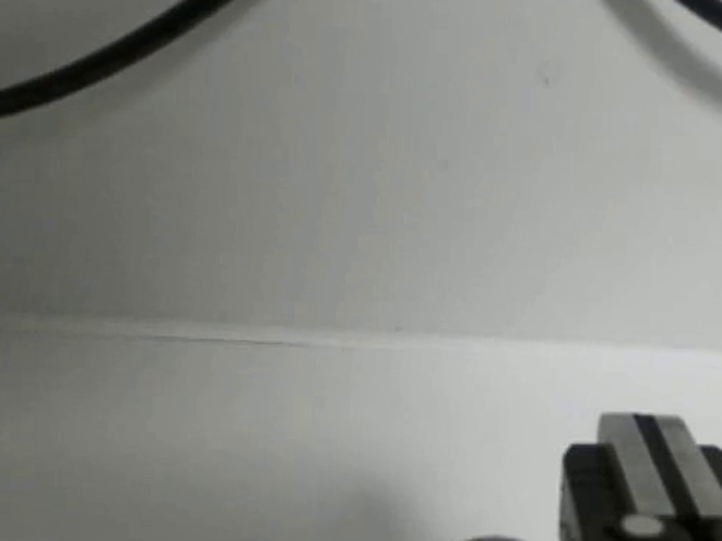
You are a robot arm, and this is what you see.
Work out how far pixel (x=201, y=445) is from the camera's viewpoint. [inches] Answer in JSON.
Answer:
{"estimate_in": 12.4}
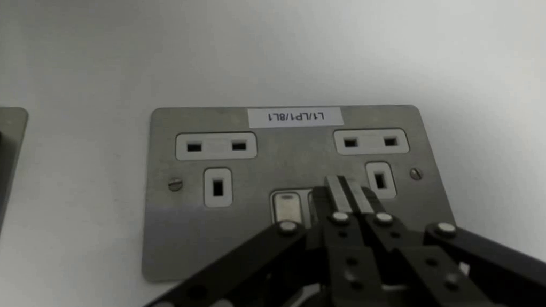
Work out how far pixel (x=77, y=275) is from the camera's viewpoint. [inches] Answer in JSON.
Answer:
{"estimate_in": 5.9}
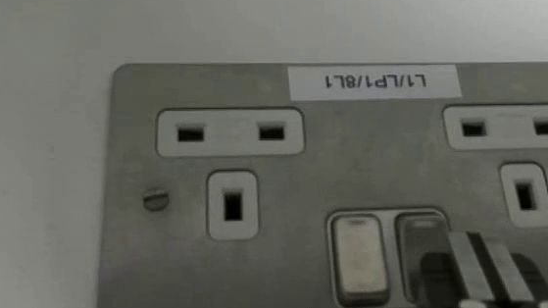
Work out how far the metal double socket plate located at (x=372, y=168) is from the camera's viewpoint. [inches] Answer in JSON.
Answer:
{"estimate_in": 7.3}
